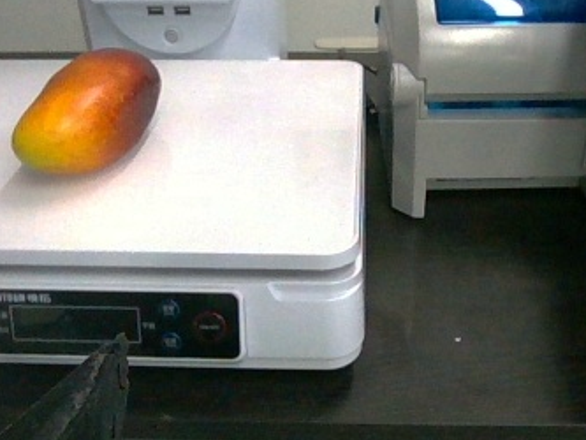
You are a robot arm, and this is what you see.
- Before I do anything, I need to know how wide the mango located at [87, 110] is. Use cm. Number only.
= 6.0
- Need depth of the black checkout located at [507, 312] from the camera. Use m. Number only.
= 0.447
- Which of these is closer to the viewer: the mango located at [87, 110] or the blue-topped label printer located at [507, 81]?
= mango
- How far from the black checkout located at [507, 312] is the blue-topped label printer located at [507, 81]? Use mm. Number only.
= 156
